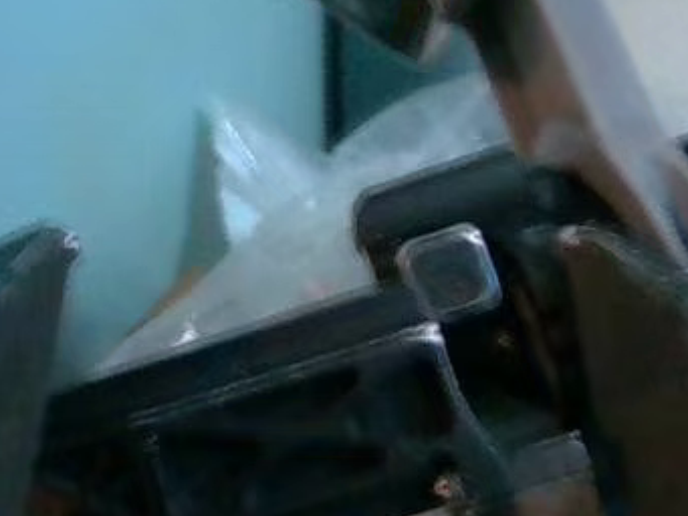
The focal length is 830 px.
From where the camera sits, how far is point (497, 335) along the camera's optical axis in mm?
115

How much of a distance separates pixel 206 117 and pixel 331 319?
1.332ft

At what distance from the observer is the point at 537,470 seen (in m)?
0.113

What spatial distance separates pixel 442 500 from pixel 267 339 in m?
0.032

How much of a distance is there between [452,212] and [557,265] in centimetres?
1.8

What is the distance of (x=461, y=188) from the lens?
125 mm

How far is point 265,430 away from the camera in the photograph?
4.13 inches

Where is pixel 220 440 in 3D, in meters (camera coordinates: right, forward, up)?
(-0.015, 0.104, -0.022)

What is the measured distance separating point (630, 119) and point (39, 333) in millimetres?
80

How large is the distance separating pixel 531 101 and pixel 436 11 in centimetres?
2.0

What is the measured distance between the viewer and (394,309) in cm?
11.0

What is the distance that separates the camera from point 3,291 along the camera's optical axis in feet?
0.272

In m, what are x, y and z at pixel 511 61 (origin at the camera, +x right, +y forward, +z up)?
(0.025, 0.126, 0.030)

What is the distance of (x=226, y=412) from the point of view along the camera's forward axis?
10.2 cm

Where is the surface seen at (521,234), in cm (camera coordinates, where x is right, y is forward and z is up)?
(2.4, 11.7, 0.3)

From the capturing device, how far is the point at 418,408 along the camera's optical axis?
109 mm

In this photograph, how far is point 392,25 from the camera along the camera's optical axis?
5.00 inches

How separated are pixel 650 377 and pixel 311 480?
4.3 cm
